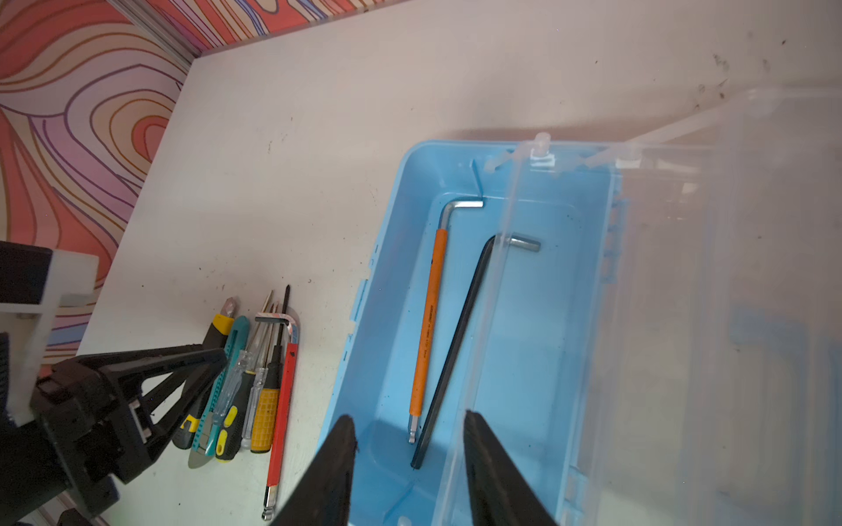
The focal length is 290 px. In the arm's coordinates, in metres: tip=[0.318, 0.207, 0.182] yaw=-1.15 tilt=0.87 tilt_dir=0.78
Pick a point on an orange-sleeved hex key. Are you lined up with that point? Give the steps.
Orange-sleeved hex key: at (460, 203)
Going straight down, the gripper lands at: (479, 392)
Gap right in the picture ≈ -0.004 m
Gap up in the picture ≈ 0.161 m
Picture right, in the arm's axes = (cos(yaw), sin(yaw)) = (cos(-1.15), sin(-1.15)) = (0.408, -0.913)
Picture up, in the arm's axes = (-sin(yaw), cos(yaw)) = (0.913, 0.408)
Move = gap right × picture right + gap up × picture up = -0.004 × (0.408, -0.913) + 0.161 × (0.913, 0.408) = (0.145, 0.069) m
New position = tip + move = (0.318, 0.207) + (0.145, 0.069) = (0.463, 0.276) m
Length of the move = √(0.145² + 0.069²) = 0.161 m
Lined up (within 0.02 m)? 0.161 ≥ 0.02, so no
